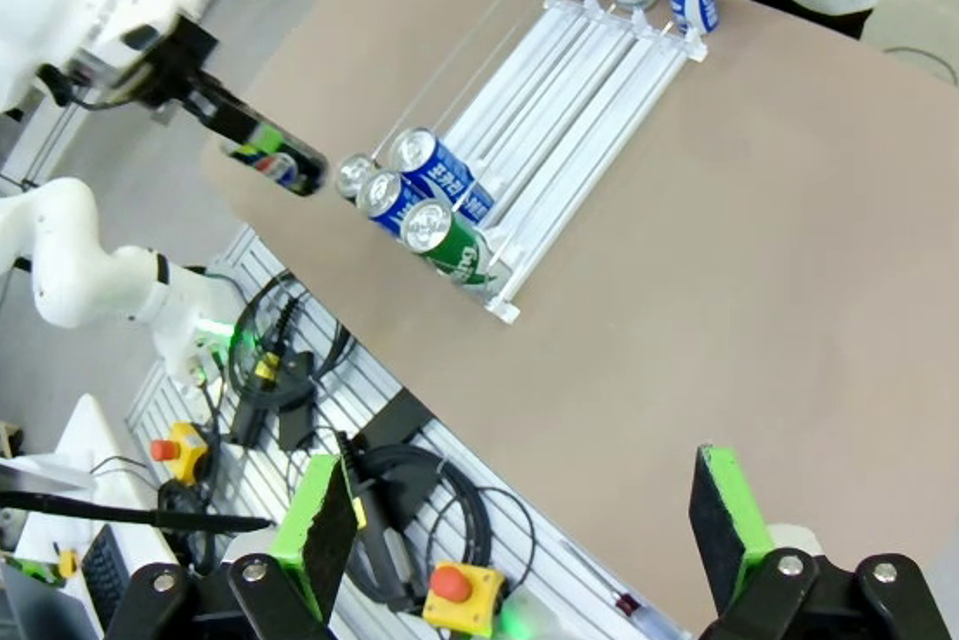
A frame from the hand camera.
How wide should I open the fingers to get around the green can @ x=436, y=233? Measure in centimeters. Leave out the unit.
4.9

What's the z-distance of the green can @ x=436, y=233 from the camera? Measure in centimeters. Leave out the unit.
54.6

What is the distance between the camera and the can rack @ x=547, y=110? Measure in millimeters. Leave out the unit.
724

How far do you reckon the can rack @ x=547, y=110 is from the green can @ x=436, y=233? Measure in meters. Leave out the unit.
0.256

